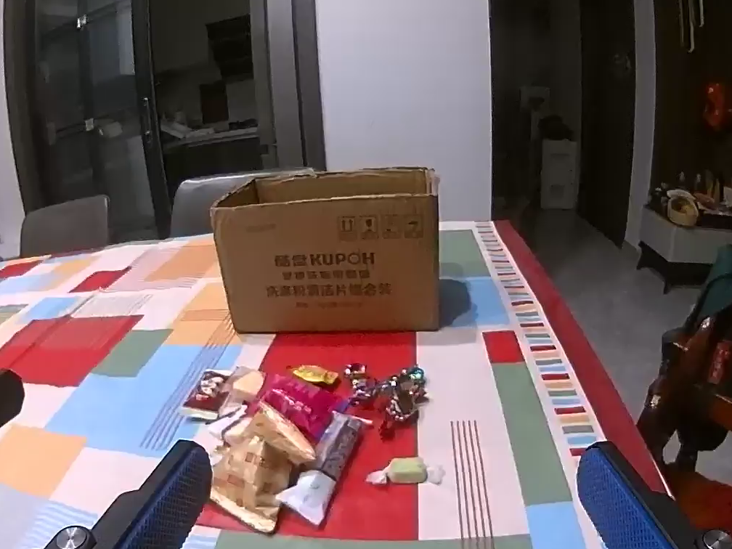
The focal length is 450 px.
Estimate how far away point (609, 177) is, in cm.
283.3
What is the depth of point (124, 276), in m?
0.707
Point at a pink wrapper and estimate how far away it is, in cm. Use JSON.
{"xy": [301, 401], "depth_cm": 35.4}
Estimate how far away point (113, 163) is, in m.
1.648
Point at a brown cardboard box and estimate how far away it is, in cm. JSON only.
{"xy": [337, 250], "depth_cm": 44.2}
